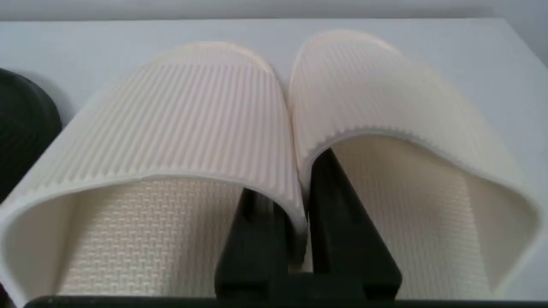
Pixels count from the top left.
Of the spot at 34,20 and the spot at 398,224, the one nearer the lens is the spot at 398,224.
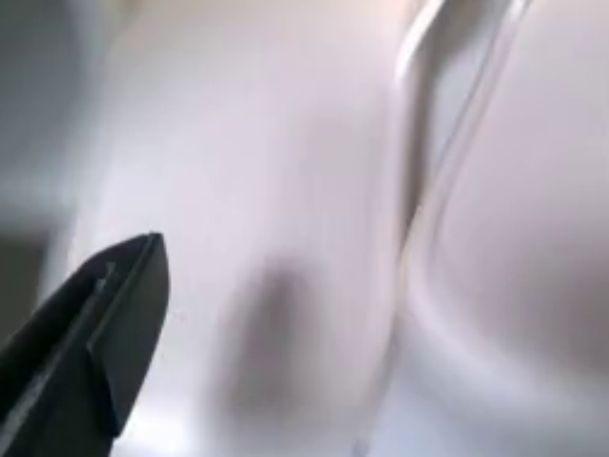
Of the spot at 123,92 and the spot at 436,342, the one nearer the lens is the spot at 436,342.
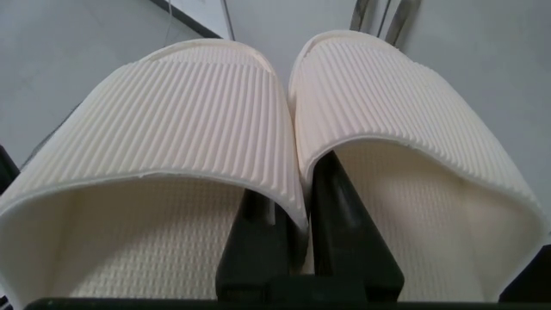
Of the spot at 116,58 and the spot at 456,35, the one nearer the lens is the spot at 456,35.
